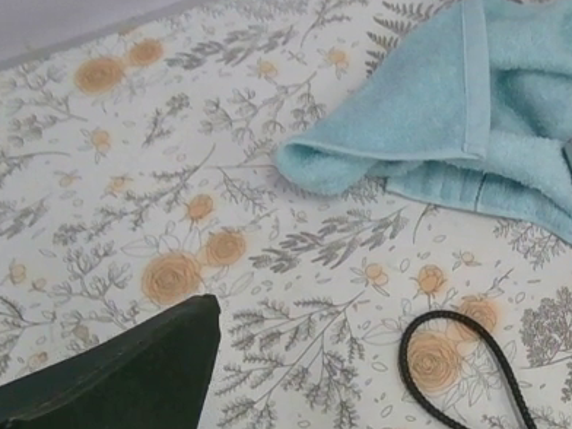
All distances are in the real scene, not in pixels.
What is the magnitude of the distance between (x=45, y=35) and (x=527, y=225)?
429 mm

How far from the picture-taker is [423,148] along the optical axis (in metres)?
0.405

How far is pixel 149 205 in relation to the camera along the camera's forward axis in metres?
0.477

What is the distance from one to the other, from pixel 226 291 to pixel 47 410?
13.56 inches

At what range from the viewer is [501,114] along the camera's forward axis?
442 millimetres

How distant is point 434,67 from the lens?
0.431 m

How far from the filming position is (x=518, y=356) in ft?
1.210

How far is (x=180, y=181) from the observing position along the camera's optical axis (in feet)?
1.581

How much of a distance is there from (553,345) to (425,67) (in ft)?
0.682

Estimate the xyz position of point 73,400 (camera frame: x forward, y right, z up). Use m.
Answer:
(0.092, -0.028, -0.026)

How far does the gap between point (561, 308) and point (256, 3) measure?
0.364 meters

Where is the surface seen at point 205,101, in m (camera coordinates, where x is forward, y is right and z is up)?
(0.516, -0.060, 0.089)

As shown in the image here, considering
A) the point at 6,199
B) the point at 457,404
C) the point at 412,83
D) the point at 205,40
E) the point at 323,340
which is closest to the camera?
the point at 457,404

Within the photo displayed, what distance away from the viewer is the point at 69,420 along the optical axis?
9.1 cm

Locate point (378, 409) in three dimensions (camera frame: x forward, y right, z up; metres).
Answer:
(0.372, 0.056, -0.117)

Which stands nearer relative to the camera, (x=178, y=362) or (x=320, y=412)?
(x=178, y=362)

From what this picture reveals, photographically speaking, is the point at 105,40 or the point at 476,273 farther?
the point at 105,40

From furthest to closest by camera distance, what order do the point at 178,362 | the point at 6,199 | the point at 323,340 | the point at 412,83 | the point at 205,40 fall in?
the point at 205,40 → the point at 6,199 → the point at 412,83 → the point at 323,340 → the point at 178,362

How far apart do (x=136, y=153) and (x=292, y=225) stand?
0.138 metres

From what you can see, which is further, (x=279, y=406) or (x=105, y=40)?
(x=105, y=40)

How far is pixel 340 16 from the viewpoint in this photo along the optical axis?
538 mm

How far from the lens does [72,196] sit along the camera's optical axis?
49.4 centimetres

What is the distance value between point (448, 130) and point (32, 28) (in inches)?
14.46
